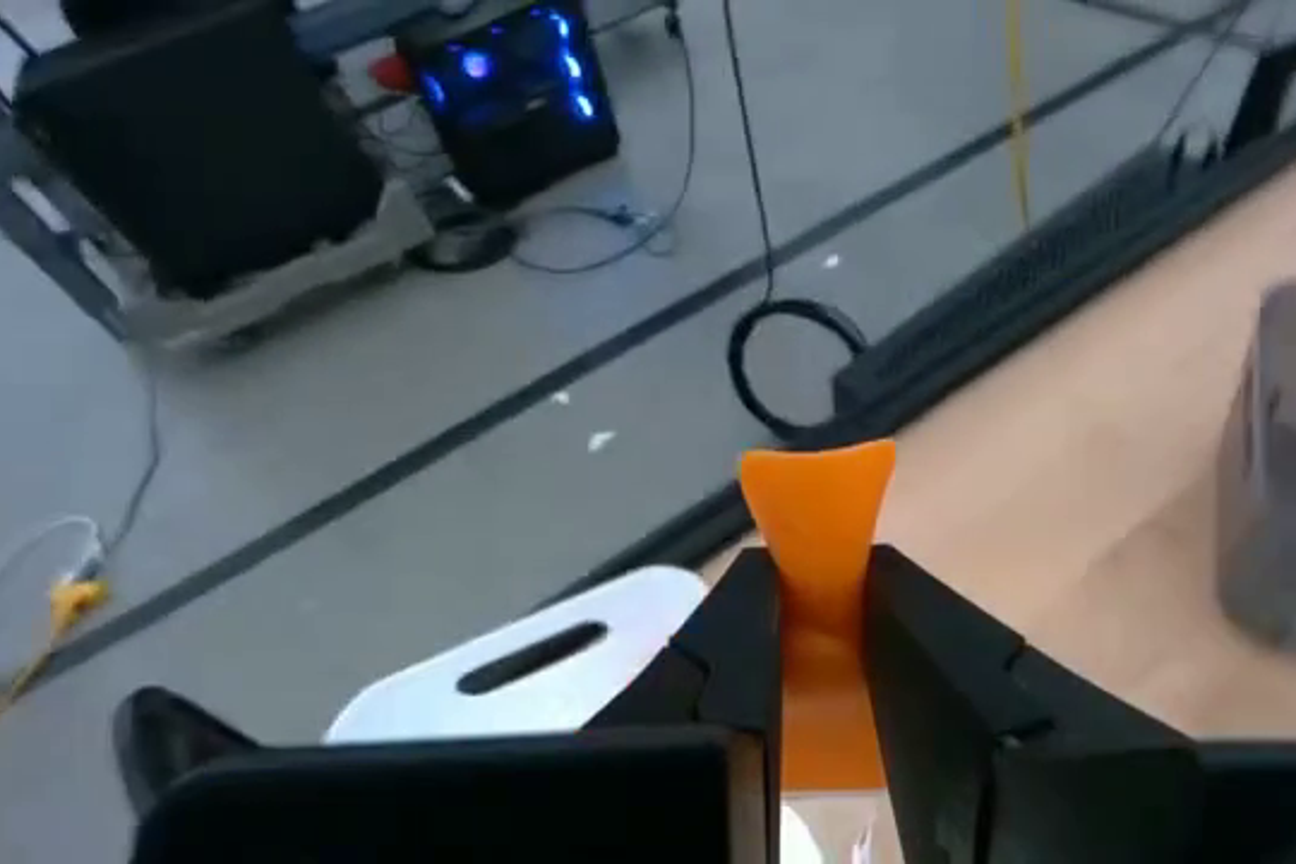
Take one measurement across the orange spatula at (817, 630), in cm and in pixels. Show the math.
Actual size ≈ 4.6 cm
Edge pixels: (817, 452), (817, 793)
Apparent size = 793 - 452 = 341 px
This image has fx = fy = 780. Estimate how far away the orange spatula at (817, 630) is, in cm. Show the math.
Depth = focal length × actual size / apparent size = 780 × 4.6 / 341 = 10.5 cm
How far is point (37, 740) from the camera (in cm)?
136.7
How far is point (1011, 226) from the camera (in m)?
1.886
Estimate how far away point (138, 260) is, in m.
2.020
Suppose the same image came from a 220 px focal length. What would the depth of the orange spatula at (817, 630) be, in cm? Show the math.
Depth = focal length × actual size / apparent size = 220 × 4.6 / 341 = 3.0 cm
